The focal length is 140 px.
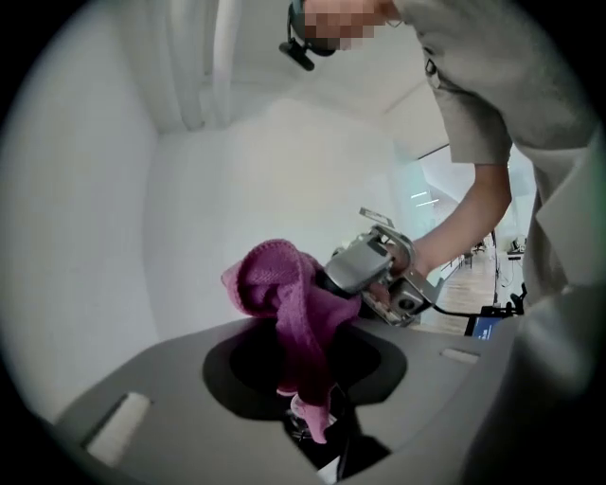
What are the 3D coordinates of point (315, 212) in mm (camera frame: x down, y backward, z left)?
(-208, -973, -83)

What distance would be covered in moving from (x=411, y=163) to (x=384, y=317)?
7.878 ft

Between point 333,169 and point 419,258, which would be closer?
point 419,258

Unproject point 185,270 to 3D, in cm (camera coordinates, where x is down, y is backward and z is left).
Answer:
(15.9, -67.3, 67.8)

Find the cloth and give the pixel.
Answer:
(288, 302)

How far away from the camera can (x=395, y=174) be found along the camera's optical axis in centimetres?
139.8

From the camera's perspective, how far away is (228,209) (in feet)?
2.545

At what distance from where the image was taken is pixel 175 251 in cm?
65.8

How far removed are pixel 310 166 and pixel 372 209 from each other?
667 millimetres

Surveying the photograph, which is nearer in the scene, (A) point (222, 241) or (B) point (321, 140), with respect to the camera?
(A) point (222, 241)

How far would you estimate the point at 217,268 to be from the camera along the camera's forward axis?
2.429 feet

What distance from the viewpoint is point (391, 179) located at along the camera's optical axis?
4.457ft

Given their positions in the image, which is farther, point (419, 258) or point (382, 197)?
point (382, 197)

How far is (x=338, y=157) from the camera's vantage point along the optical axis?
3.538ft

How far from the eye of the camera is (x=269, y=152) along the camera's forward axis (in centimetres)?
87.1

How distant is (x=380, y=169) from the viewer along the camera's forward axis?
1290 millimetres

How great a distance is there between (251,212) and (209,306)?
2.007 feet

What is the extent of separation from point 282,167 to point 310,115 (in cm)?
65.0
